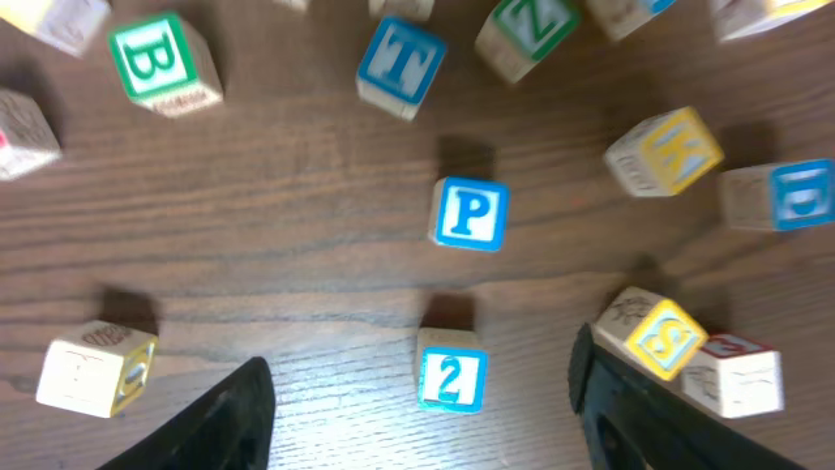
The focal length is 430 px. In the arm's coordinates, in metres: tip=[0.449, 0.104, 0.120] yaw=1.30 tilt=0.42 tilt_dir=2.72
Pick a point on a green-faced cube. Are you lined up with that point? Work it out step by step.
Green-faced cube: at (529, 25)
Where the gripper would land: (398, 298)
Gap right in the picture ≈ 0.055 m
Gap up in the picture ≈ 0.124 m
Picture right, in the arm's axes = (cos(yaw), sin(yaw)) = (cos(1.30), sin(1.30)) = (0.267, 0.964)
Picture up, in the arm's axes = (-sin(yaw), cos(yaw)) = (-0.964, 0.267)
Move = gap right × picture right + gap up × picture up = 0.055 × (0.267, 0.964) + 0.124 × (-0.964, 0.267) = (-0.105, 0.086) m
Target = tip + move = (0.449, 0.104) + (-0.105, 0.086) = (0.344, 0.190) m
Distance to move = √((-0.105)² + 0.086²) = 0.136 m
Lined up (within 0.02 m)? 0.136 ≥ 0.02, so no
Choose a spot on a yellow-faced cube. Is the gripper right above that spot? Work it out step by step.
Yellow-faced cube: at (99, 357)
Where the gripper would land: (398, 298)
Gap right in the picture ≈ -0.128 m
Gap up in the picture ≈ -0.020 m
Picture right, in the arm's axes = (cos(yaw), sin(yaw)) = (cos(1.30), sin(1.30)) = (0.267, 0.964)
Picture up, in the arm's axes = (-sin(yaw), cos(yaw)) = (-0.964, 0.267)
Move = gap right × picture right + gap up × picture up = -0.128 × (0.267, 0.964) + (-0.020) × (-0.964, 0.267) = (-0.015, -0.129) m
Target = tip + move = (0.449, 0.104) + (-0.015, -0.129) = (0.434, -0.025) m
Distance to move = √((-0.015)² + (-0.129)²) = 0.130 m
Lined up (within 0.02 m)? 0.130 ≥ 0.02, so no
